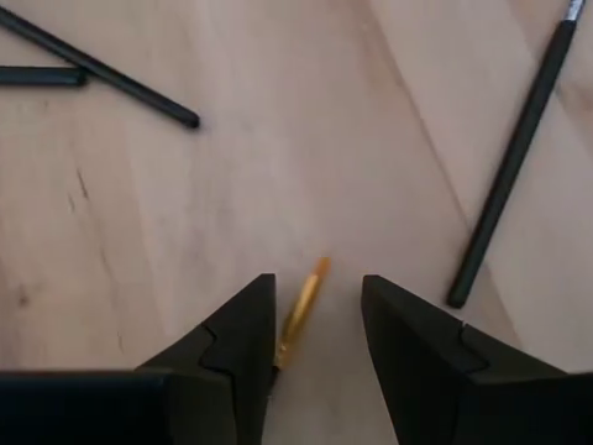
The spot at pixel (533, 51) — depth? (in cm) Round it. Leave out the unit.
14
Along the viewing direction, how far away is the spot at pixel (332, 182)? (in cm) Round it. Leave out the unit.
12
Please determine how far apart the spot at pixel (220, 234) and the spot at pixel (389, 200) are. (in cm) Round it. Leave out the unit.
5
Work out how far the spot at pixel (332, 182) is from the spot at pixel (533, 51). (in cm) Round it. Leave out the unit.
9
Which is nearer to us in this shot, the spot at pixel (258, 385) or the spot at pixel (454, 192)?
spot at pixel (258, 385)
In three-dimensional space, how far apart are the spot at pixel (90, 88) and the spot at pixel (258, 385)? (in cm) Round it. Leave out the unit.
11
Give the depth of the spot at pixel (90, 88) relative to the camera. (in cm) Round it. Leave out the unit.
13
